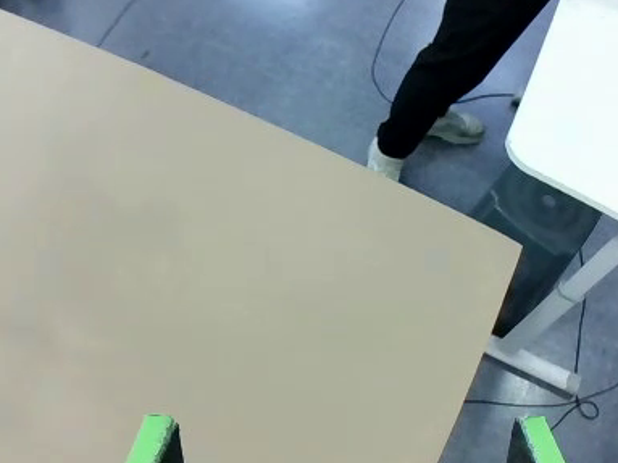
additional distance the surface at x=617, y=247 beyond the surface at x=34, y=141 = 21 cm
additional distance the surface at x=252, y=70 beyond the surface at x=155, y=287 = 139 cm
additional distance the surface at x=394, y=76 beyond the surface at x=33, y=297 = 144 cm
